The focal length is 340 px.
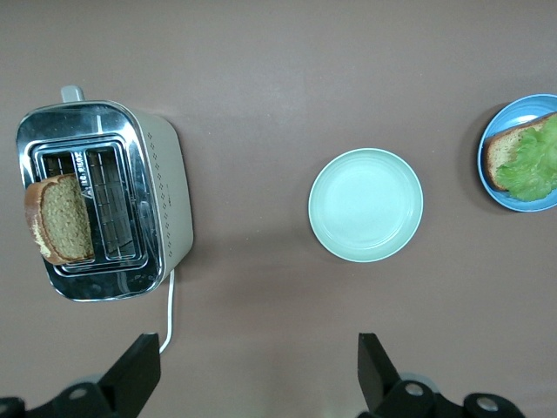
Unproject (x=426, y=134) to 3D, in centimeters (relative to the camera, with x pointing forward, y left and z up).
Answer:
(58.4, -25.2, 13.6)

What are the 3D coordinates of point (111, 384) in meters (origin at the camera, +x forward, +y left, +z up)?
(0.114, 0.058, -0.058)

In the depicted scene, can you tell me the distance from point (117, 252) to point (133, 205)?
0.226 ft

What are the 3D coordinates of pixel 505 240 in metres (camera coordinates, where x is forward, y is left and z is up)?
(0.618, -0.414, -0.052)

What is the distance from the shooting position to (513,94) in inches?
22.67

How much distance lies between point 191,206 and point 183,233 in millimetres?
85

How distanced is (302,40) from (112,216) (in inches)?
15.85

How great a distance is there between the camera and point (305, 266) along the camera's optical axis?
61.9 cm

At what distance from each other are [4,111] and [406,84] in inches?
26.73

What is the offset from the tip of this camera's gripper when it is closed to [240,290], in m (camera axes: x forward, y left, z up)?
(0.460, 0.065, -0.081)

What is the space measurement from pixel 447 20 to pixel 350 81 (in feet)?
0.614

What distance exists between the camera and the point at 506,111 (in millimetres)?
566

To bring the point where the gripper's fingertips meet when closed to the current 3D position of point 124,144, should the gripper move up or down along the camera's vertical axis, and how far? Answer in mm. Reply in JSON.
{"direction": "up", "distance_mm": 143}

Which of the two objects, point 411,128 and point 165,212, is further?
point 411,128

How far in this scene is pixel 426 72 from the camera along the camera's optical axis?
1.860 feet

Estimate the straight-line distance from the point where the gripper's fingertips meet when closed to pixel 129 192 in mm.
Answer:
314

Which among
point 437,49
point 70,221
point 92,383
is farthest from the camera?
point 437,49

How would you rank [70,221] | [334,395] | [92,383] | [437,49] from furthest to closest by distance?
[334,395] → [437,49] → [70,221] → [92,383]

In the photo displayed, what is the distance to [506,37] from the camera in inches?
22.03

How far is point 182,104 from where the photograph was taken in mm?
568

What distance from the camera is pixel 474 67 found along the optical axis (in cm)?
56.7

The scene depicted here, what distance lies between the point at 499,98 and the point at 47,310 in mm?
898

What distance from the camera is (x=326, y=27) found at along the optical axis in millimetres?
552

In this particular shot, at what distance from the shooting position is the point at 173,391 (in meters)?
0.655

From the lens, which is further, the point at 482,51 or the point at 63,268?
the point at 482,51

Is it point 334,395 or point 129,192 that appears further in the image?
point 334,395

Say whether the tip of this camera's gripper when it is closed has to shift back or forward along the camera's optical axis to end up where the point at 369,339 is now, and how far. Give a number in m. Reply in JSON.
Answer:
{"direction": "back", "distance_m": 0.021}
